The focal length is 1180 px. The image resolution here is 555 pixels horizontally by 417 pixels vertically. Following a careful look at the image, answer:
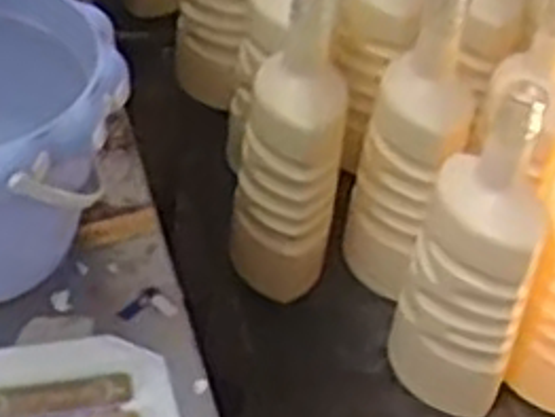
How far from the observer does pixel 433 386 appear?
0.848 metres

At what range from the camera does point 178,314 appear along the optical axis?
22.27 inches

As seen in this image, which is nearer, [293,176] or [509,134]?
[509,134]

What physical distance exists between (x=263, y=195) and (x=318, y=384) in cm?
14.5

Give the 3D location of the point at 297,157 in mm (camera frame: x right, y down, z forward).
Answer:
(14, -35, 829)

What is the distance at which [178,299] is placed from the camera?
0.573m

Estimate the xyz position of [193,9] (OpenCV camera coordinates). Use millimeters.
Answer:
(-74, -177, 1056)

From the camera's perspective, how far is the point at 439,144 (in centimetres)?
84.2

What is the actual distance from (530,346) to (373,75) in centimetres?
27.0

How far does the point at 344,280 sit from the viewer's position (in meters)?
0.957

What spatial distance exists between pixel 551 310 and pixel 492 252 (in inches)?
2.90

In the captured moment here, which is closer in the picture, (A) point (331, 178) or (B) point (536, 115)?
(B) point (536, 115)

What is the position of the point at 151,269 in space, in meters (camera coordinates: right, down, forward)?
(-0.063, 0.031, 0.588)

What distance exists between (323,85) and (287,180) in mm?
77

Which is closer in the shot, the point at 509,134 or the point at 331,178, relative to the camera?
the point at 509,134

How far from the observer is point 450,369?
2.728 ft

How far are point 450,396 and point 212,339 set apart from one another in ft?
0.579

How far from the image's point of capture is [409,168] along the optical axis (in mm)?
862

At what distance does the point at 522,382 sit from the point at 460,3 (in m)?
0.275

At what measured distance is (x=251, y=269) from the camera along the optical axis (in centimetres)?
92.5

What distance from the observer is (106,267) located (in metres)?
0.592
